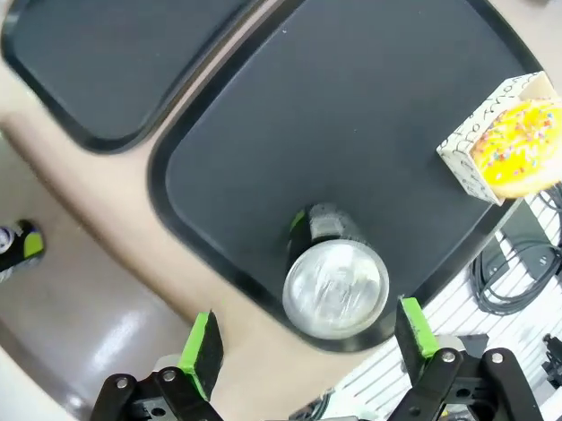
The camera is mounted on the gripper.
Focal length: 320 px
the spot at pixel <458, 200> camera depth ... 25.7 cm
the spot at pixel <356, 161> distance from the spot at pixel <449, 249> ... 12.0 cm
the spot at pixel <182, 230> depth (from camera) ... 26.6 cm
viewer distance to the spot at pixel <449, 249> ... 26.7 cm
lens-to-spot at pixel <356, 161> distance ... 25.3 cm
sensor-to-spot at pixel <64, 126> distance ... 24.9 cm
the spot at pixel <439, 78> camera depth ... 23.3 cm
